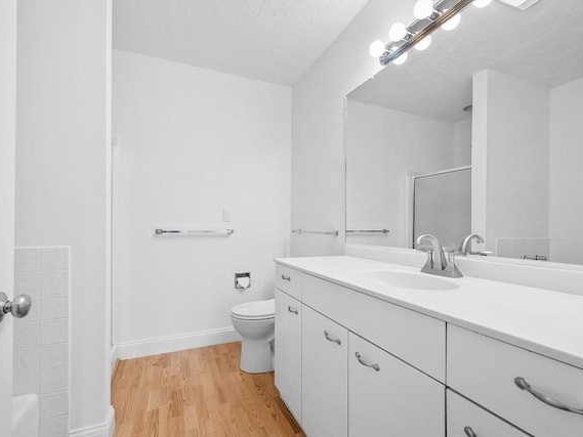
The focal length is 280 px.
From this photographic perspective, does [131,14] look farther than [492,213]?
Yes

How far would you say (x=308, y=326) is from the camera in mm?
1299

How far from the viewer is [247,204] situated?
2.55 m

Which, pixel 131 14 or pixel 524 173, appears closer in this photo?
pixel 524 173

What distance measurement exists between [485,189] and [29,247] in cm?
193

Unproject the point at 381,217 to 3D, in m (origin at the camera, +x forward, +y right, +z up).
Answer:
(1.72, 0.54, 0.01)

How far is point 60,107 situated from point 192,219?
1252 mm

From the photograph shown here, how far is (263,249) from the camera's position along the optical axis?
8.57ft

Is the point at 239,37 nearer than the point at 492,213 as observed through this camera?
No

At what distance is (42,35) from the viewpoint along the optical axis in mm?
1180

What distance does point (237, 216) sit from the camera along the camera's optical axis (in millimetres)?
2505

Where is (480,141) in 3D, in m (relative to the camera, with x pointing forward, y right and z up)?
(1.19, 0.78, 0.32)

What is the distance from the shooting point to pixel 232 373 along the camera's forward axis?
1.94 metres

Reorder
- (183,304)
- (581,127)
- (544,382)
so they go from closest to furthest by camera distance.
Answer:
(544,382)
(581,127)
(183,304)

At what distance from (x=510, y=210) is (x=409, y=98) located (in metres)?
0.80

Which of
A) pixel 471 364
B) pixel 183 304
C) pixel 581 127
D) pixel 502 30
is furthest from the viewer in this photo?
pixel 183 304

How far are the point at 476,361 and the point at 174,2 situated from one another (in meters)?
2.27

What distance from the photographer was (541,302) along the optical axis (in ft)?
2.59

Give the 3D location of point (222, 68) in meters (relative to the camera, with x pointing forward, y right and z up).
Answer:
(2.40, -0.60, 1.30)

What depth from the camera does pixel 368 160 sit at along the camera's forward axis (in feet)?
5.92

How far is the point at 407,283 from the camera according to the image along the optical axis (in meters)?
1.28

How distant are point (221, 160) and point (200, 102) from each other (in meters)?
0.51

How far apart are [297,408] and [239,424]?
1.11ft
